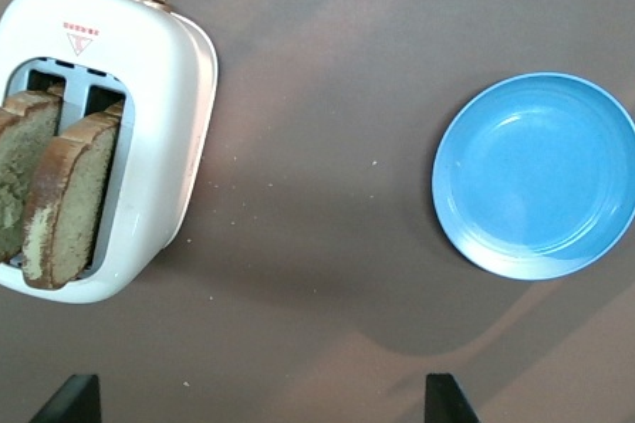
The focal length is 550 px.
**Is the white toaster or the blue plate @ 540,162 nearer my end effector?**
the white toaster

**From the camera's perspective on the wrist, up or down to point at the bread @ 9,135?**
up

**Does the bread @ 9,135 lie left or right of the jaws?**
left

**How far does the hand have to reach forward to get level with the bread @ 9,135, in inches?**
about 6.5in

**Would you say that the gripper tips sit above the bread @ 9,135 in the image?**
no

